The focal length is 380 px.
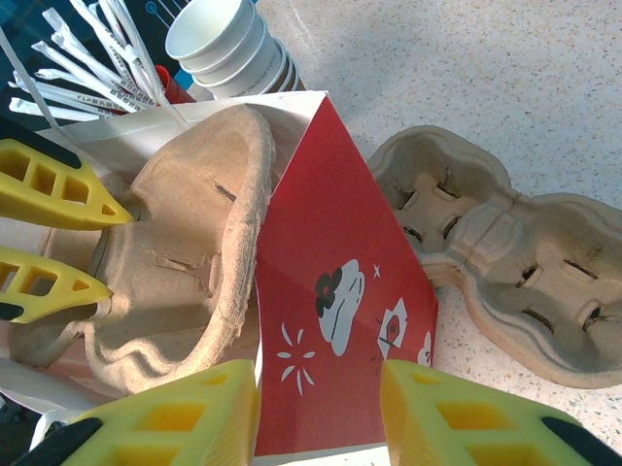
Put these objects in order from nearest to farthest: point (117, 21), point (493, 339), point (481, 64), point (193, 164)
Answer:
point (193, 164) < point (493, 339) < point (481, 64) < point (117, 21)

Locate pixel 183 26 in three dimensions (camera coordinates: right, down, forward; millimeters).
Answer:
(-119, -194, 347)

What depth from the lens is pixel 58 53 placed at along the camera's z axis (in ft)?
1.359

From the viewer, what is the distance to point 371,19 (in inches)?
20.05

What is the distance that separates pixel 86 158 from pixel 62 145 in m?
0.013

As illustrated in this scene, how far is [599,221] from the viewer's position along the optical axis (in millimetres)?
225

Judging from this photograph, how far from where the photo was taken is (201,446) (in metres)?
0.056

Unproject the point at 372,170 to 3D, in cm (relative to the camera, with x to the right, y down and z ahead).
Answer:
(4.8, -5.3, 30.2)

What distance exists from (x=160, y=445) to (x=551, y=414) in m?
0.063

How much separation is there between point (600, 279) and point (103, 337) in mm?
286

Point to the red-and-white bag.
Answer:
(335, 291)

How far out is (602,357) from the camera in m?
0.213

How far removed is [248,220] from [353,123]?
0.378 meters

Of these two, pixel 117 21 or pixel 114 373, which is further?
pixel 117 21

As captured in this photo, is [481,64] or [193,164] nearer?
[193,164]

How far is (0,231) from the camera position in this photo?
0.178 meters

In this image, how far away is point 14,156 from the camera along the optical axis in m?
0.145

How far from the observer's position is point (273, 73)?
0.360m
